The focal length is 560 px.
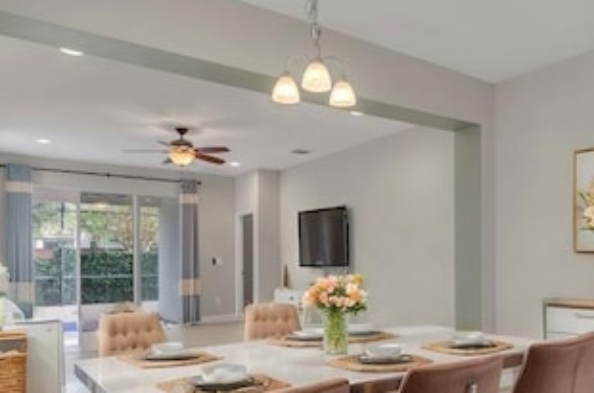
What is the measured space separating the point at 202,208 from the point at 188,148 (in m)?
3.63

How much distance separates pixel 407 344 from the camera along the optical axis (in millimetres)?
2666

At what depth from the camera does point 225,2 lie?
3622 mm

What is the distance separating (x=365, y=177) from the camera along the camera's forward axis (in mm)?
7196

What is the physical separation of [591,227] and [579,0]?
58.4 inches

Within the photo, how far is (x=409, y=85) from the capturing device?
439cm

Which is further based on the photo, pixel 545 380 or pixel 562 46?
pixel 562 46

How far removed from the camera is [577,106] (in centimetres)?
419

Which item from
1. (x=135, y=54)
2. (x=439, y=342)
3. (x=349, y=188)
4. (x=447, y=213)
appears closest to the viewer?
(x=439, y=342)

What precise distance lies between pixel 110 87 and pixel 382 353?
13.2ft

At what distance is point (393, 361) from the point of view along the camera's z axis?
2148 millimetres

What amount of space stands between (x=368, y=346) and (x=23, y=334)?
3241 mm

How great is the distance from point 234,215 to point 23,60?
229 inches

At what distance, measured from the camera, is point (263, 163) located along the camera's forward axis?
8.94 meters

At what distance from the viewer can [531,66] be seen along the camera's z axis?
177 inches

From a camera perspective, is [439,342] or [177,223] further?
[177,223]

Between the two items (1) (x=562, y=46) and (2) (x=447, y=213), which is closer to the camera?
(1) (x=562, y=46)

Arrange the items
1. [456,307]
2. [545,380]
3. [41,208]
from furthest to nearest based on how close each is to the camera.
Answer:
[41,208] > [456,307] > [545,380]

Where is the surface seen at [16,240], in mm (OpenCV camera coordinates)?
(-3913, 684, 8583)

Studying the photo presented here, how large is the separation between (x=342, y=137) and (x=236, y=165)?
2702mm

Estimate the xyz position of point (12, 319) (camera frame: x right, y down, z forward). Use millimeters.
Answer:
(-2347, 1058, 4991)

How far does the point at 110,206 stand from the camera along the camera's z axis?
9.57 m

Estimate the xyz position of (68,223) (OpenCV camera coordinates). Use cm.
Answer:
(-346, 47, 924)
